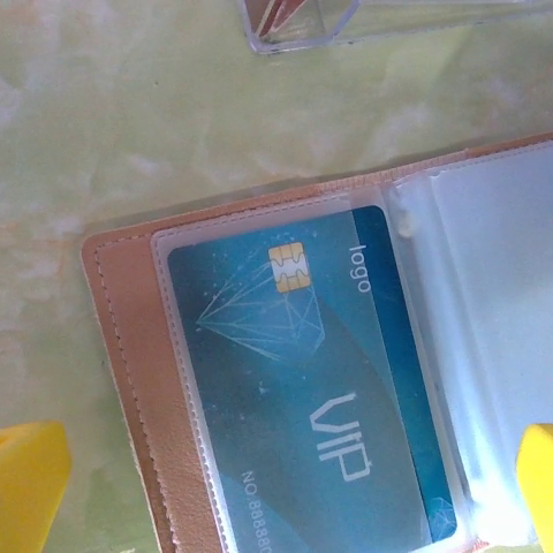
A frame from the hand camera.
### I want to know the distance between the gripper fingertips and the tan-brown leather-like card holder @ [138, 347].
3.9 centimetres

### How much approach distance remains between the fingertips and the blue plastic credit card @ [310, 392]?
1.3 centimetres

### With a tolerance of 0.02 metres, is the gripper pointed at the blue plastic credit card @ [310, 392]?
yes

